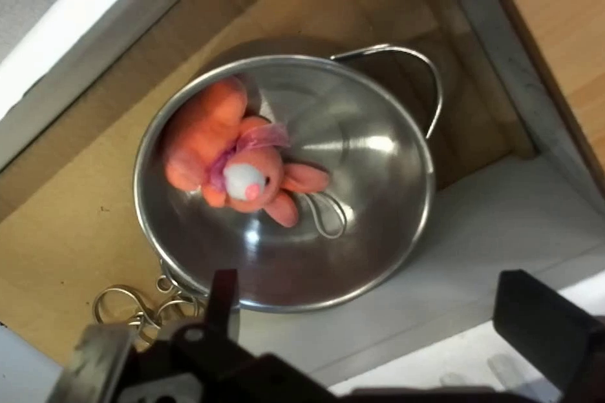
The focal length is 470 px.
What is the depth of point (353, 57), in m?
0.20
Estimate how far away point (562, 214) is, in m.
0.17
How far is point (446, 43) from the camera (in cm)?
19.9
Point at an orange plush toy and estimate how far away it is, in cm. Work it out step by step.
Position in the image: (221, 157)
Opposite edges: (204, 198), (280, 124)
Size in pixels = √((280 - 204)² + (198 - 124)²) = 106 px
True size ≈ 4.9 cm
Distance = focal length × true size / size in pixels = 470 × 4.9 / 106 = 21.7 cm
